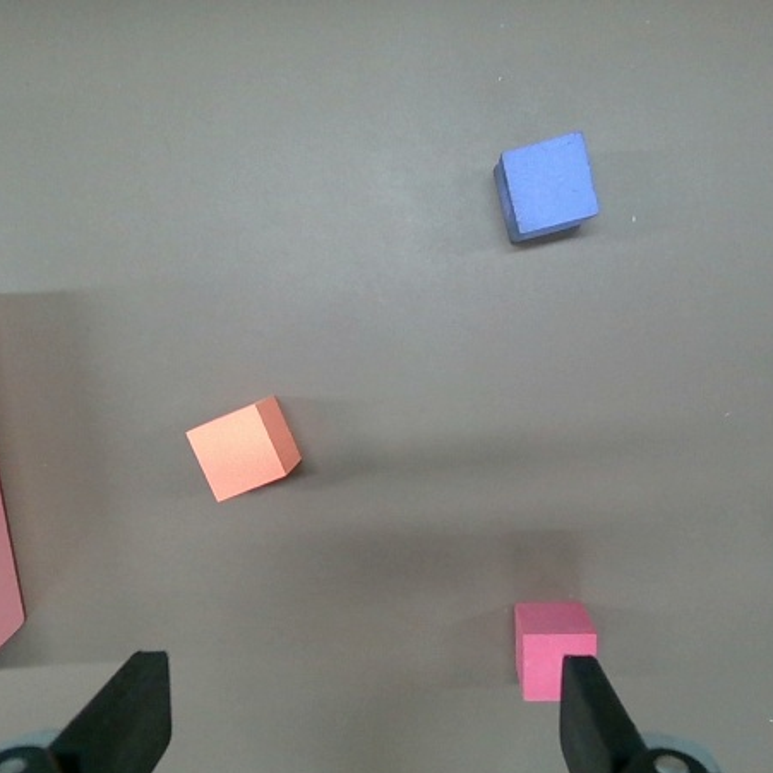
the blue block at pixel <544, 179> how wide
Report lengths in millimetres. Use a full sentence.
The span of the blue block at pixel <544, 179> from edge to edge is 63 mm.
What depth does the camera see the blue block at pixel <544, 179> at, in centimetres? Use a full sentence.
The z-distance from the camera to the blue block at pixel <544, 179> is 46.9 cm.
